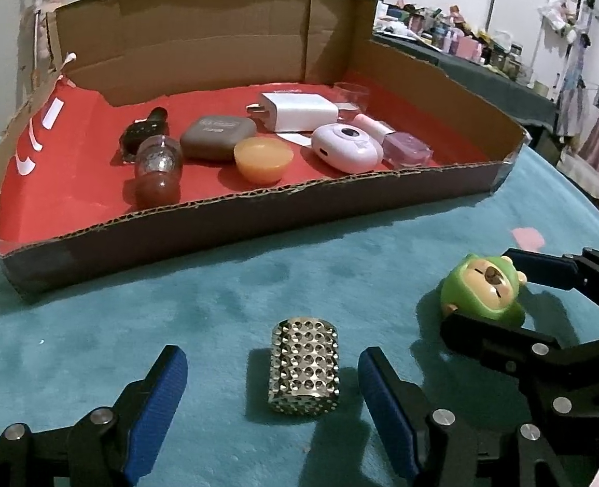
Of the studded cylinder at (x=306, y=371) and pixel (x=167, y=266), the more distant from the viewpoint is pixel (x=167, y=266).
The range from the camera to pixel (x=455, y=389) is 12.1 centimeters.
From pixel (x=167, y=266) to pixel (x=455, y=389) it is 14.9 centimeters.
